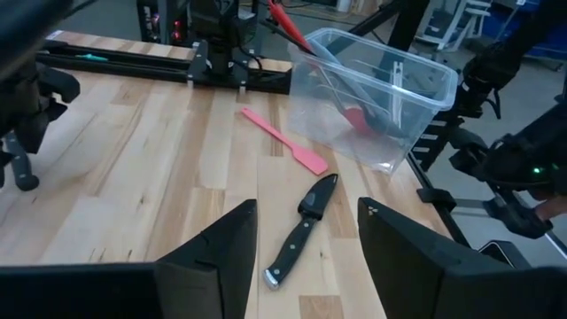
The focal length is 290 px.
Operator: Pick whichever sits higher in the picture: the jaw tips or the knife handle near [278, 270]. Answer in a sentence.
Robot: The jaw tips are higher in the picture.
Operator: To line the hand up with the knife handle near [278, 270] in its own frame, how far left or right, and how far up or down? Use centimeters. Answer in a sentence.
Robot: Aligning the claw with the knife handle near [278, 270] in the end effector's frame takes 1.8 cm to the left and 16.1 cm down.
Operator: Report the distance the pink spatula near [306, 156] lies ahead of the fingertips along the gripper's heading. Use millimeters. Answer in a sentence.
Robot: The axial distance from the jaws to the pink spatula near [306, 156] is 358 mm.
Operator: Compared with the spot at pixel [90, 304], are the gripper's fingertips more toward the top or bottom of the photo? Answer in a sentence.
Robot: The gripper's fingertips are nearer the top of the photo than the spot at pixel [90, 304].
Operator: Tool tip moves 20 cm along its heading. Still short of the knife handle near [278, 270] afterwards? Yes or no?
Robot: no
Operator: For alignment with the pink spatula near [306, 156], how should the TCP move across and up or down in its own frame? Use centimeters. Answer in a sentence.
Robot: The in-plane displacement from the gripper axis to the pink spatula near [306, 156] amounts to 2.3 cm to the right and 9.9 cm down.
